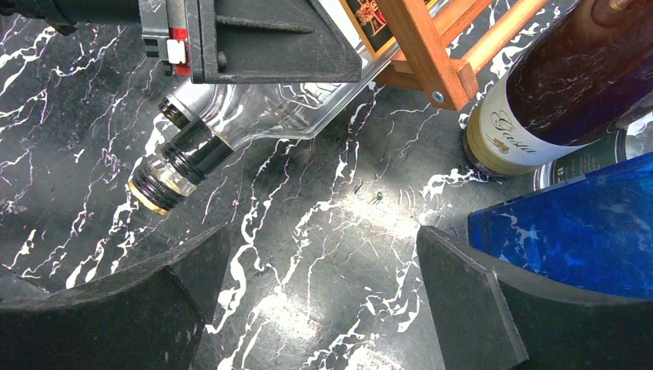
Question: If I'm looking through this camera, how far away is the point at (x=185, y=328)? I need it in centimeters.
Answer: 10.1

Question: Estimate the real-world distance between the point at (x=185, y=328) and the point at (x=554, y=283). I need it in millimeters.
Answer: 103

